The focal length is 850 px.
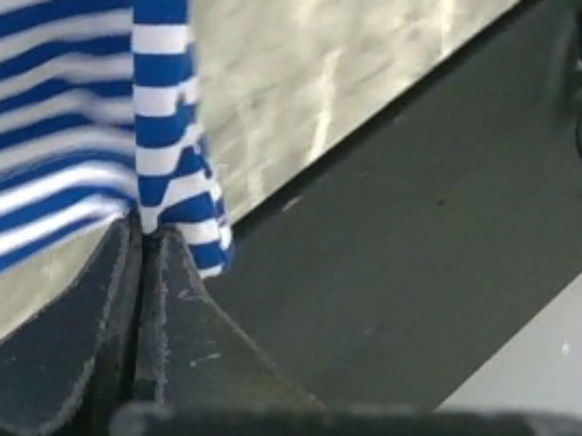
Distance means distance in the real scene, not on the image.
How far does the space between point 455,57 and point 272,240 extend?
8.1cm

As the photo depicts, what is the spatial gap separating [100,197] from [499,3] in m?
0.146

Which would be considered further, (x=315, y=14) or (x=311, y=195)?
(x=311, y=195)

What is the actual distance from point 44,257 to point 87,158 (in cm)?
3.6

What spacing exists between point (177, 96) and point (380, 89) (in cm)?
9.8

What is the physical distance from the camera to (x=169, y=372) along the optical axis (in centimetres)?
8.3

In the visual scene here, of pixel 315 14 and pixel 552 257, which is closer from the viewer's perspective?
pixel 315 14

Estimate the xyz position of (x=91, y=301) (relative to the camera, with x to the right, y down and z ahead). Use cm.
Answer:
(-2.5, 1.0, 10.3)

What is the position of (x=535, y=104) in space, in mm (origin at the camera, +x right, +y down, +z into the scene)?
(81, -38, 290)

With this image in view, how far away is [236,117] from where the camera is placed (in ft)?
0.731

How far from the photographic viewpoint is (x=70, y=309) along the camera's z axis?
0.100 m

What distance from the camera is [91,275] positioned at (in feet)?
0.373

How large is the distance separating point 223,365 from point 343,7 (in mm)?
162

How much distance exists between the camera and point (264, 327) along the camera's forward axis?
25.6 cm

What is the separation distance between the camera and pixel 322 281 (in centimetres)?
26.3

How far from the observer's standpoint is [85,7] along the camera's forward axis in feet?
0.563

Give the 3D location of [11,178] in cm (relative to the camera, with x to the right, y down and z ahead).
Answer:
(-6.0, -0.8, 17.7)

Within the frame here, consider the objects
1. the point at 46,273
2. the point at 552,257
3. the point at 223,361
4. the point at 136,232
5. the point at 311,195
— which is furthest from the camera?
the point at 552,257

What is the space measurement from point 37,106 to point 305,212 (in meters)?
0.096

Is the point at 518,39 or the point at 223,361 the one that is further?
the point at 518,39

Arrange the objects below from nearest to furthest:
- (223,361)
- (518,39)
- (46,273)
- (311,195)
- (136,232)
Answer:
(223,361)
(136,232)
(46,273)
(311,195)
(518,39)

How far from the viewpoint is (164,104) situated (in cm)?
16.3

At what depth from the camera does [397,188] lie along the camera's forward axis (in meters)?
0.267
